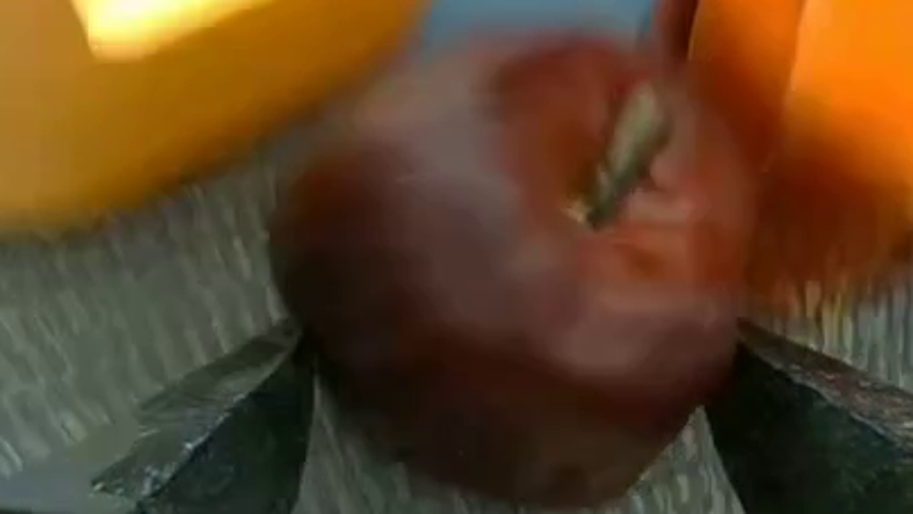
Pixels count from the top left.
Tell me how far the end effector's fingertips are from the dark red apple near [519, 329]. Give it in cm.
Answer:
I'd put it at 2.9 cm.
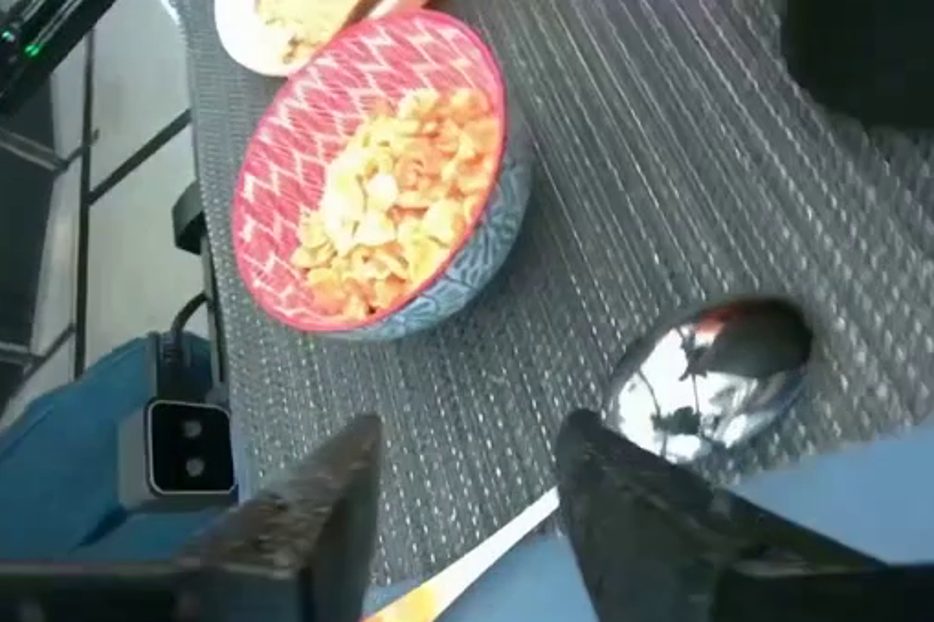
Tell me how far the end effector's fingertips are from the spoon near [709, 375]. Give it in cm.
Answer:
I'd put it at 9.7 cm.
